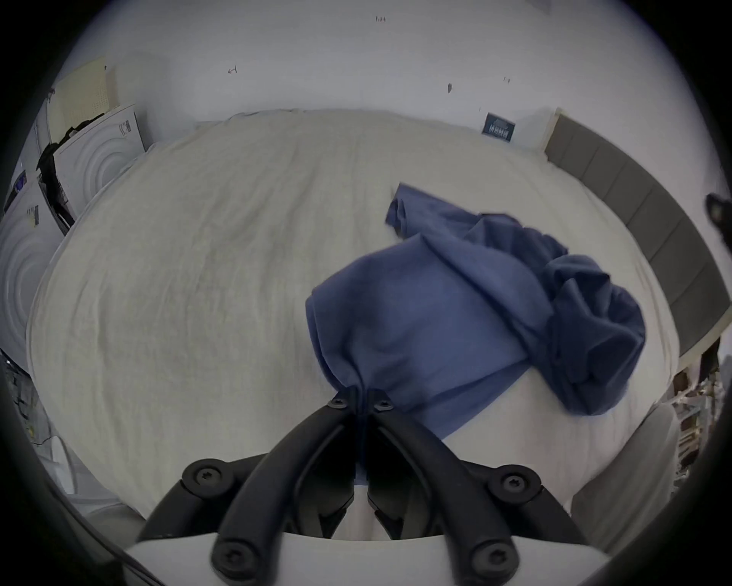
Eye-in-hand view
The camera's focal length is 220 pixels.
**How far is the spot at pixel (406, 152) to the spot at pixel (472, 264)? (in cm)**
about 30.4 cm

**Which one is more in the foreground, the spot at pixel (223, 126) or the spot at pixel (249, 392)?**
the spot at pixel (249, 392)

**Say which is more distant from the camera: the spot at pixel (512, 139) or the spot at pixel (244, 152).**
the spot at pixel (512, 139)

